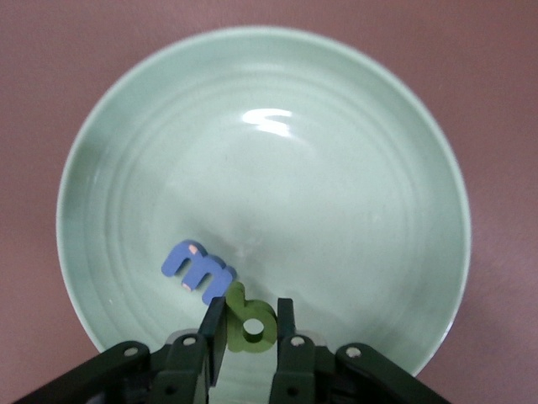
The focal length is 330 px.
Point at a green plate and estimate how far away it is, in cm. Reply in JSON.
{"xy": [336, 126], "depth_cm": 16.5}
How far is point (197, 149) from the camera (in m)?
0.174
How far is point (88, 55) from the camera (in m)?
0.176
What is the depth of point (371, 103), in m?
0.154
